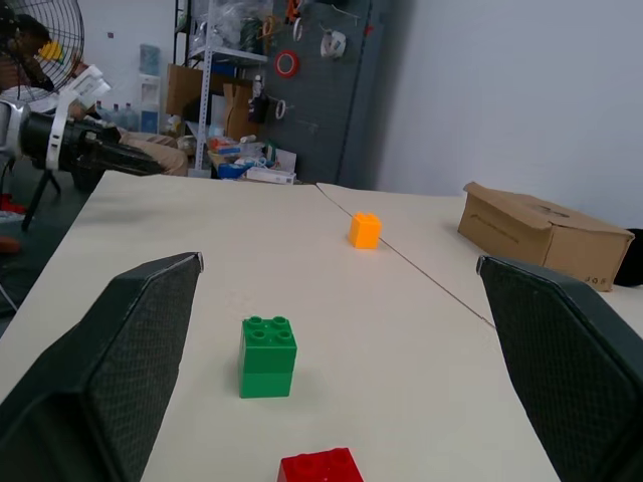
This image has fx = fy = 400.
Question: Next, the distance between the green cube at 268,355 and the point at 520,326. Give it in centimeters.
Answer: around 17.6 cm

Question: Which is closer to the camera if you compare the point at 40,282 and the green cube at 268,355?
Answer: the green cube at 268,355

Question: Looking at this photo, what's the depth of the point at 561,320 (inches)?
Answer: around 2.7 in

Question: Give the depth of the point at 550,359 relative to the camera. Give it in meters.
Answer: around 0.072 m

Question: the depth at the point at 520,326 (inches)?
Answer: around 3.2 in

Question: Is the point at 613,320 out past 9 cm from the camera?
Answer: no

